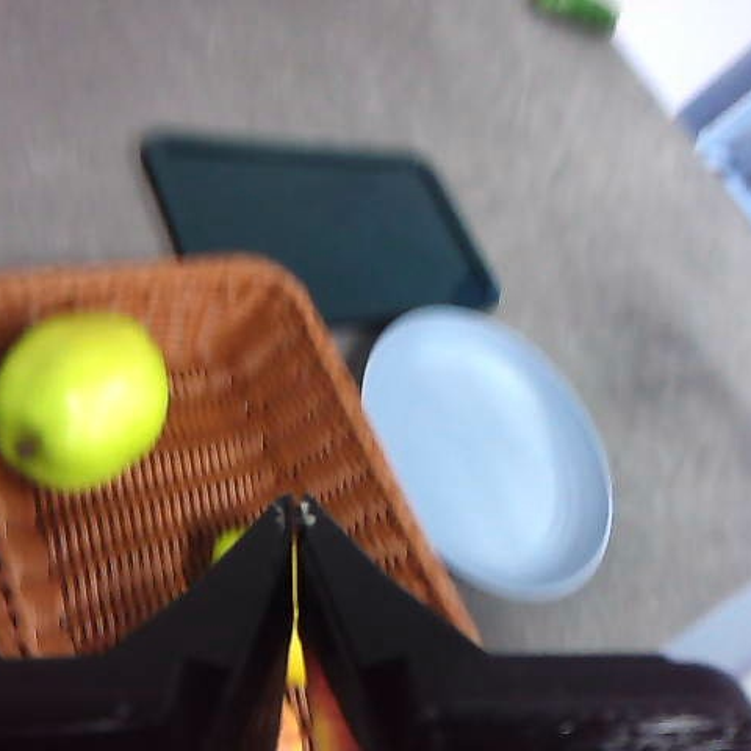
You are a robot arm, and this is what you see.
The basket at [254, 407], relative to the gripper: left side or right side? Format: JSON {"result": "left"}
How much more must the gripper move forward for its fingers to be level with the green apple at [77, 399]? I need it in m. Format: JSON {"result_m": 0.148}
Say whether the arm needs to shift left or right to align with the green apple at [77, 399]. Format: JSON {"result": "left"}
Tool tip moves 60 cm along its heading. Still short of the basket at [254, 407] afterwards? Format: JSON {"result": false}
